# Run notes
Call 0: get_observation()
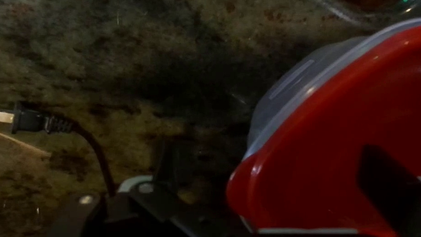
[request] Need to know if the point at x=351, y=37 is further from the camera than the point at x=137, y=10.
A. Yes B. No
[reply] A
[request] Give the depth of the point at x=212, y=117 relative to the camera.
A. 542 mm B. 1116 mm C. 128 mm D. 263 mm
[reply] D
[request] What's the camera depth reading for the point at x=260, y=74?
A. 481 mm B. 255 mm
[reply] B
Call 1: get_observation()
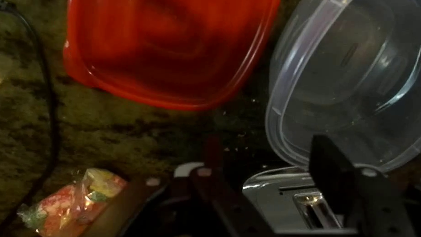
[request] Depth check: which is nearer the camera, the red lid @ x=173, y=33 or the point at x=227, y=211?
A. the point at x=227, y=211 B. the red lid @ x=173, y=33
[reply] A
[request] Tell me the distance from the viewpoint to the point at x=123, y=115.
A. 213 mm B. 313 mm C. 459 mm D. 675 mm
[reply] B
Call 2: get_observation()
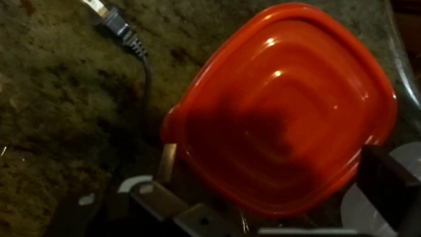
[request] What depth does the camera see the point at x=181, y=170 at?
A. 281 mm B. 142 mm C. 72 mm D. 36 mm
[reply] A
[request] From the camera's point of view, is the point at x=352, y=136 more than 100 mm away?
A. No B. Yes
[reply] B
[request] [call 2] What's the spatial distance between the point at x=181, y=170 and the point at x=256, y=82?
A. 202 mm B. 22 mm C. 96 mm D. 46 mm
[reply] C
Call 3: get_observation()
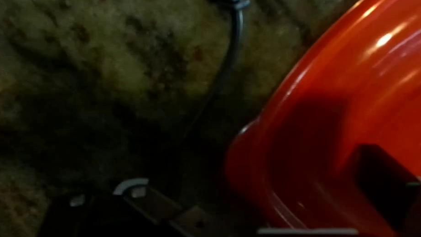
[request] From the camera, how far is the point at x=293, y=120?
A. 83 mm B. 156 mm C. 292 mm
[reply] B
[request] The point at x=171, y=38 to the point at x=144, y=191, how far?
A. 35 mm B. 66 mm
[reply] B
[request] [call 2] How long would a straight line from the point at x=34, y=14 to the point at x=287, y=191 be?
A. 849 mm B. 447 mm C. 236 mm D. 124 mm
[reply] C
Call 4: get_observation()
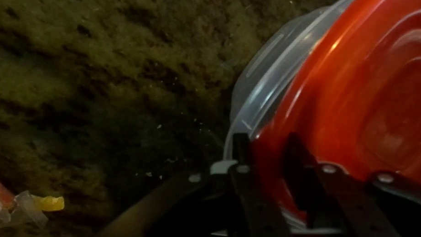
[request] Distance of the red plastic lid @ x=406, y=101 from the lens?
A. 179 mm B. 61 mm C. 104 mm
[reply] A
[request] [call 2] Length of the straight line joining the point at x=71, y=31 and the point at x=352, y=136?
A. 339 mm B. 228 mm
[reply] B
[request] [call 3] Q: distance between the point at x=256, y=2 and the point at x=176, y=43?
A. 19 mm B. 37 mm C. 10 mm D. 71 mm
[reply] B
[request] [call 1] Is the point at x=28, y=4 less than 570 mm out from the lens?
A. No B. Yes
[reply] B
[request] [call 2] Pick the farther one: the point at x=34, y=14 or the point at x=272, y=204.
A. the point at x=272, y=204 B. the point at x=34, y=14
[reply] A
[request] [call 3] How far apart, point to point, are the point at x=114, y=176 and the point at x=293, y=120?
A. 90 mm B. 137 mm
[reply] A
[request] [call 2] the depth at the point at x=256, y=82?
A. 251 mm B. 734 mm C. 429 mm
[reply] A
